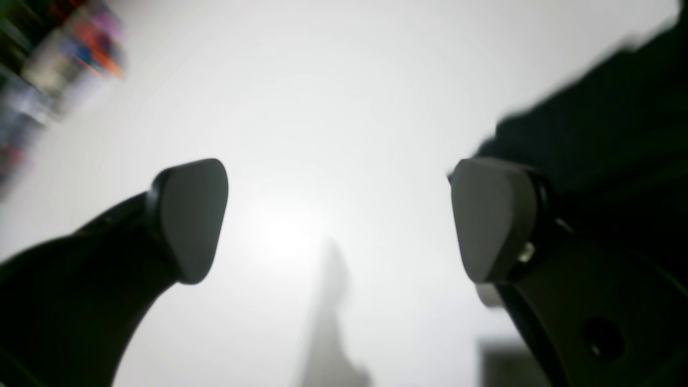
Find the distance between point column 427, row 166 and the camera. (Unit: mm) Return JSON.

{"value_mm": 200}

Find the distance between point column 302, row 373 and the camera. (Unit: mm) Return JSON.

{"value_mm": 184}

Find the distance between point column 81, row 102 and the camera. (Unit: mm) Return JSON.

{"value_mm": 547}

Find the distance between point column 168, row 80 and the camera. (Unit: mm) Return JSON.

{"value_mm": 437}

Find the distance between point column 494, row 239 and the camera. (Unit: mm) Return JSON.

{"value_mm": 69}

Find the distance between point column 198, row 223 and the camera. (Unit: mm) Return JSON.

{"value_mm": 78}

